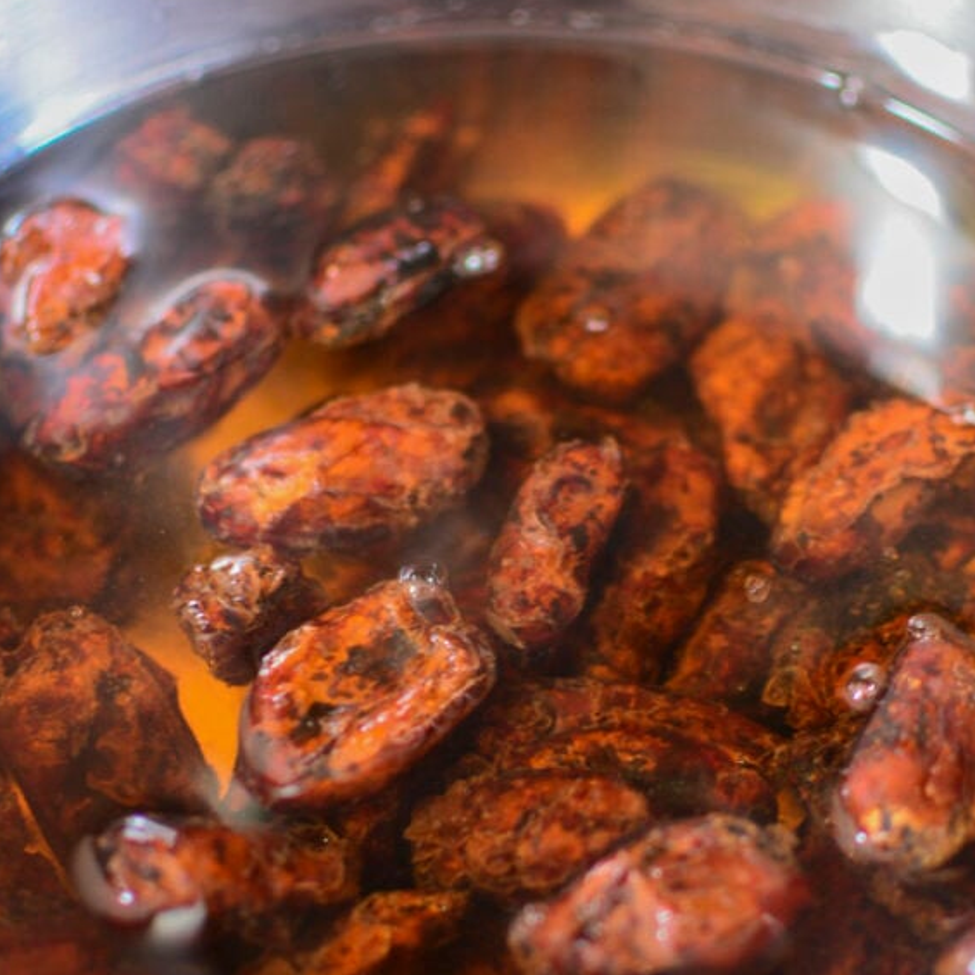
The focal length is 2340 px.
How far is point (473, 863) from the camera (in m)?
0.26
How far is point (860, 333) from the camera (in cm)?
31.0
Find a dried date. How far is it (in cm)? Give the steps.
Pixel: (347, 470)
Edge pixels: (199, 513), (482, 432)
Size in pixels = sqrt((482 - 199)^2 + (513 - 432)^2) = 294 px
Physical size ≈ 3.6 cm
Distance from the camera = focal length * physical size / size in pixels = 2340 * 3.6 / 294 = 28.7 cm
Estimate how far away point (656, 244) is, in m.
0.32
